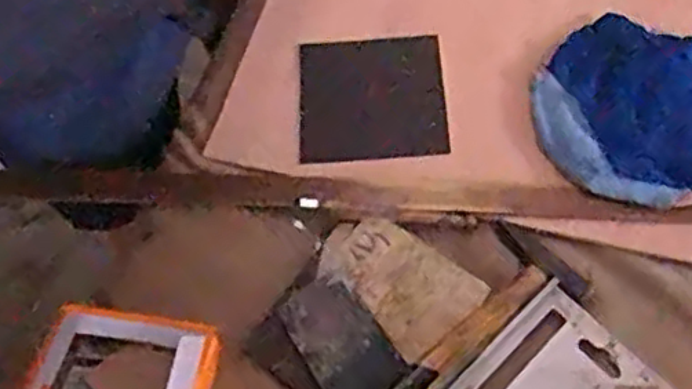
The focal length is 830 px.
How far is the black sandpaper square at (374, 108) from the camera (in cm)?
64.0
